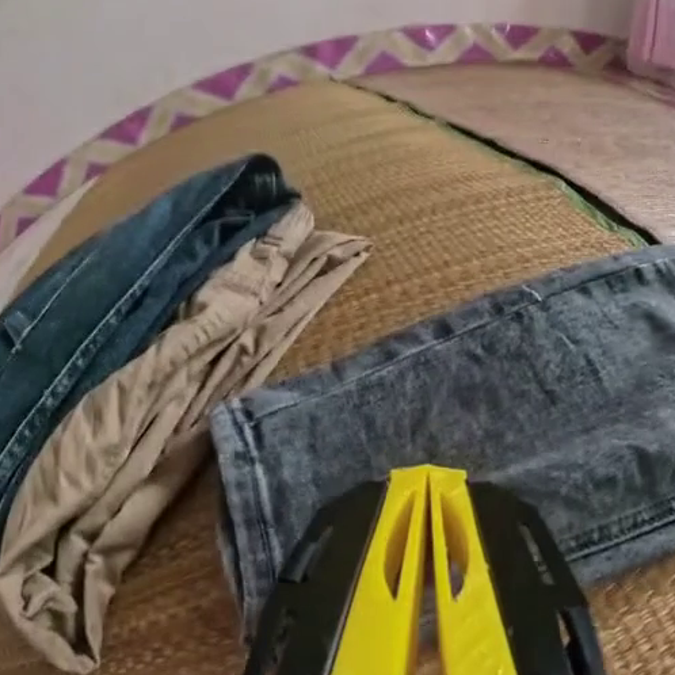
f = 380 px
Input: Tell me: the spot at pixel 473,330 or the spot at pixel 209,557, which is nearer the camera?
Output: the spot at pixel 209,557
Input: As seen in the photo, which lies farther from the camera: the spot at pixel 225,221 or the spot at pixel 174,464?
Output: the spot at pixel 225,221
Input: How far off is the spot at pixel 529,412 from whoever took this picture? Answer in cm.
Output: 21.3 cm
Input: If I'm looking through this camera, how far away is the spot at pixel 254,167? Answer in cm.
Output: 34.9 cm
Input: camera to the spot at pixel 166,628 distance pls
Answer in cm.
Output: 18.3 cm
